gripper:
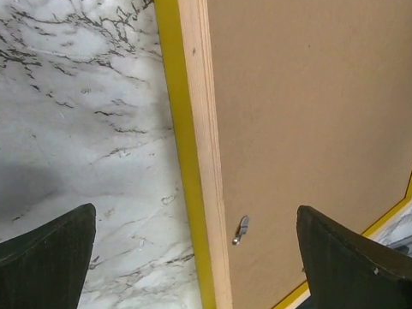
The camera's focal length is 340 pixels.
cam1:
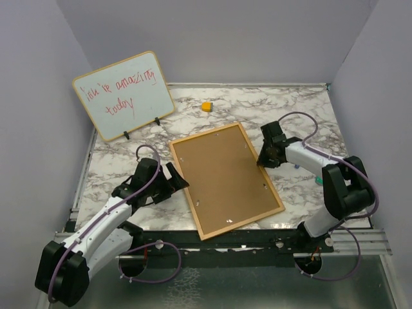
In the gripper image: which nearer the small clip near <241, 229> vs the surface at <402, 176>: the small clip near <241, 229>
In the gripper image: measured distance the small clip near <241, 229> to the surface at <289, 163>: 2.4 in
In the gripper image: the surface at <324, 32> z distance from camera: 8.8 in
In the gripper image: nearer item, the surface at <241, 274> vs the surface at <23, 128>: the surface at <23, 128>
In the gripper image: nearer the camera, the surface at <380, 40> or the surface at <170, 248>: the surface at <170, 248>
